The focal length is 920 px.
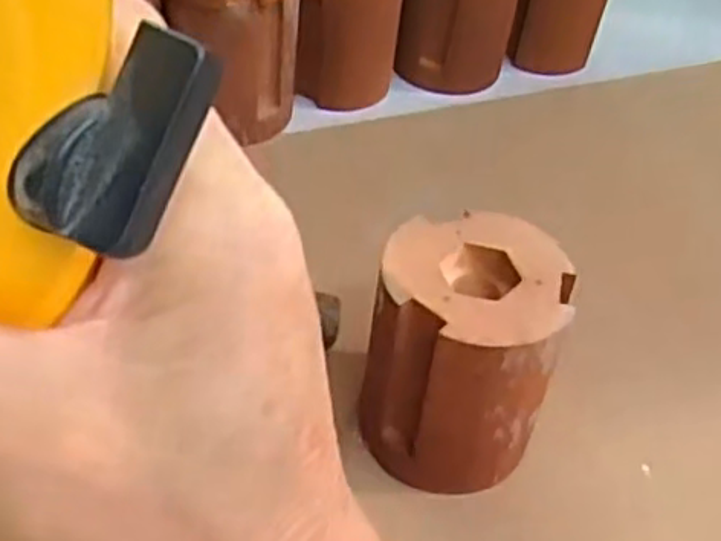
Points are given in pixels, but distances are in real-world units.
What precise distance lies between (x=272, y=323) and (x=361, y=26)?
458mm

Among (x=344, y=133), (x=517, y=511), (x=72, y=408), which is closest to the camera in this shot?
(x=72, y=408)

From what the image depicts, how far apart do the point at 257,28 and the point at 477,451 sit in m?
0.271

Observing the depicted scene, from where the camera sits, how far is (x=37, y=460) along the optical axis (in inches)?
4.91

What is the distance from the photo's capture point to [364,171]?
0.583 meters

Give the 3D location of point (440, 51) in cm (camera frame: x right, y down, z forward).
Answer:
(5.3, -14.4, 60.8)

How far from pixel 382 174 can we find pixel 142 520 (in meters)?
0.465

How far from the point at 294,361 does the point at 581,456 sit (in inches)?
12.93

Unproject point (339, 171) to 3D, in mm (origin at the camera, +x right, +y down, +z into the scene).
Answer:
(-13, -62, 581)

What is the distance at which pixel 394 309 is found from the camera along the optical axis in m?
0.355

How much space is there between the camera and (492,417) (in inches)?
14.60

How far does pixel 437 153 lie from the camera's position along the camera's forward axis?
600 mm

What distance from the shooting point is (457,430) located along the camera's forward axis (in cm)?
37.8

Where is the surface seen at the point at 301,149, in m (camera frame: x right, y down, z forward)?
(-0.037, -0.077, 0.587)

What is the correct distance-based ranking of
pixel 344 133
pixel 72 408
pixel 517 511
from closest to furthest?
pixel 72 408 → pixel 517 511 → pixel 344 133

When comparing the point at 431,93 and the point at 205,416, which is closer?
the point at 205,416

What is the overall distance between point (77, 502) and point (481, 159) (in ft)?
1.638

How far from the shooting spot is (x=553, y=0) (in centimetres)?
62.0

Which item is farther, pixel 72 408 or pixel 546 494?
pixel 546 494

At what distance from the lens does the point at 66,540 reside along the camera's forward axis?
0.127m

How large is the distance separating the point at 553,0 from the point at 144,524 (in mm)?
557

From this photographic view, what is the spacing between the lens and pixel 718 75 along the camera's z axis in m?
0.646

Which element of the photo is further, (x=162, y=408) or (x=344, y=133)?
(x=344, y=133)
